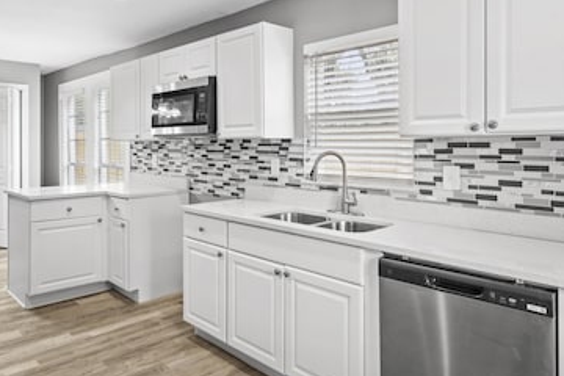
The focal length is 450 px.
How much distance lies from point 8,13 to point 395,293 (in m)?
3.64

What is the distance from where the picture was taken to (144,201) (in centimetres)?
367

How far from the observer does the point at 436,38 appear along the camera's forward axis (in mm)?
2138

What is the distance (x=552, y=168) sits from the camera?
2.20 meters

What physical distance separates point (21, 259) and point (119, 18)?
2.21 metres

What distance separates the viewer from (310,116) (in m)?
3.16

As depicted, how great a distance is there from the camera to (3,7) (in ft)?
10.7

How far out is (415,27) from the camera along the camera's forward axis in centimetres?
219

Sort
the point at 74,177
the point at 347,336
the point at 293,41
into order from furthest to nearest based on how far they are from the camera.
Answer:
the point at 74,177 → the point at 293,41 → the point at 347,336

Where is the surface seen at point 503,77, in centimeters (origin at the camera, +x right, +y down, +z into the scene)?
(90, -47, 198)

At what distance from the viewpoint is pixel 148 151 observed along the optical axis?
4613mm

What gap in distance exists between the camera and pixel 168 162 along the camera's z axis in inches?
173

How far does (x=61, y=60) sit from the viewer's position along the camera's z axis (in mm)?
5419

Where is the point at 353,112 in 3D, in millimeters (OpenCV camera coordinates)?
(441, -494, 2944)

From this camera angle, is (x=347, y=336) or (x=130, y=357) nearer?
(x=347, y=336)

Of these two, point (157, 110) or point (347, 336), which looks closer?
point (347, 336)

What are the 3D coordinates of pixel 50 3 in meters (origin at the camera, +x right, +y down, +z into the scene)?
(-1.83, -1.45, 3.25)

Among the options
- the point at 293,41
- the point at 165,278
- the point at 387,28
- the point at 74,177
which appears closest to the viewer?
the point at 387,28

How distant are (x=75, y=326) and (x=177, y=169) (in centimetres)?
166

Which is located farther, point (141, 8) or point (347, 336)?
point (141, 8)

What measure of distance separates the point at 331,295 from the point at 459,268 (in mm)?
629

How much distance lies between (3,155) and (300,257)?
16.2 feet

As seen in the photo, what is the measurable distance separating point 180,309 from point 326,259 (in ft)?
5.97
